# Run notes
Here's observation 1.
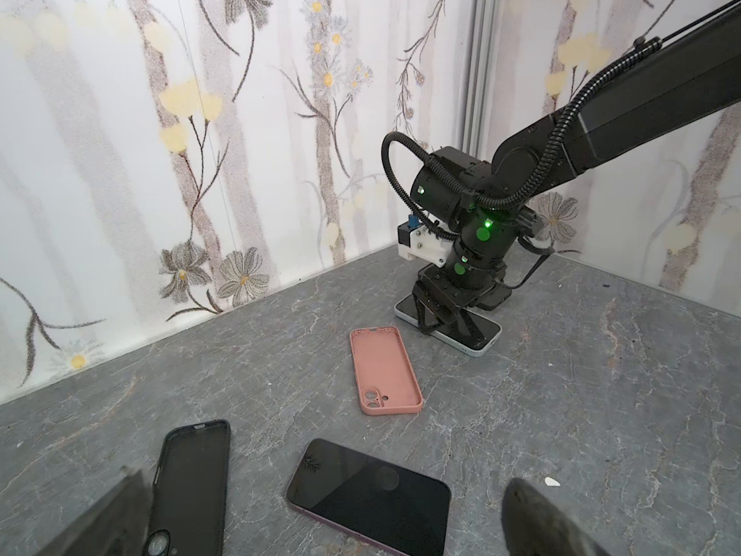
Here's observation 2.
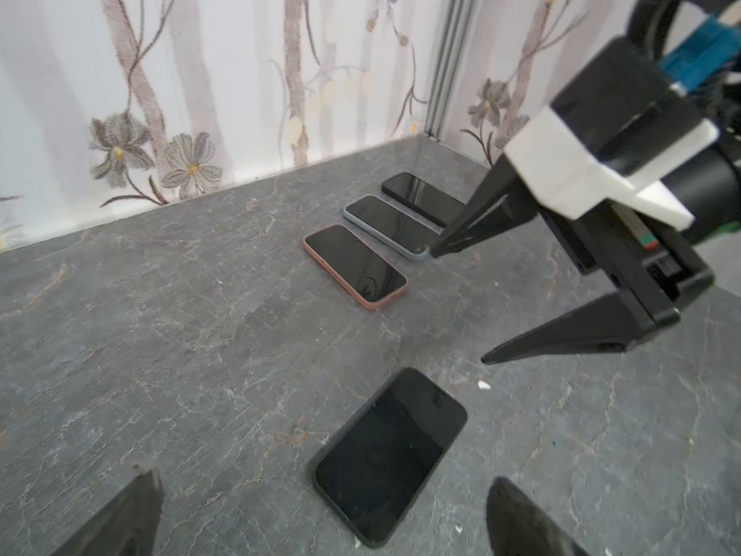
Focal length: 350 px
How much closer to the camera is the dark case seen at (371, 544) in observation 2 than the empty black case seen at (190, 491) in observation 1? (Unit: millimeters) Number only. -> 95
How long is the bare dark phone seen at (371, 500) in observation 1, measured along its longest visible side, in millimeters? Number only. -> 146
